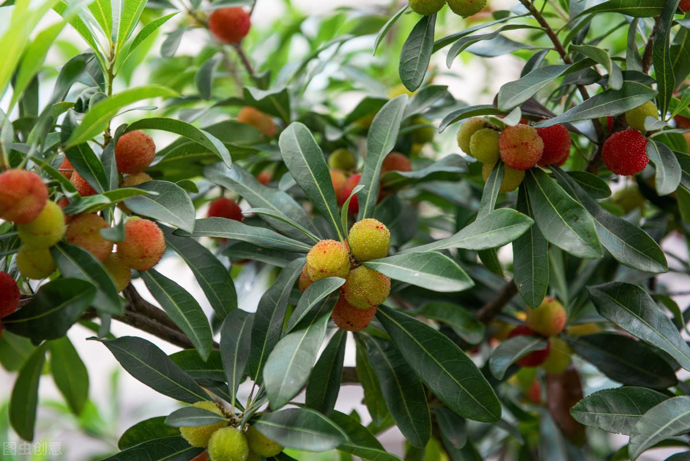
[request] Find the true width of the ripe red fruit @ (625, 152).
[reply] about 2.0 centimetres
[request] Determine the distance from the yellow-green unripe fruit @ (366, 288) to the ripe red fruit @ (625, 152).
[reply] about 12.3 centimetres
[request] Judging by the image, how wide do you think the yellow-green unripe fruit @ (366, 288) is?
[reply] about 1.9 centimetres
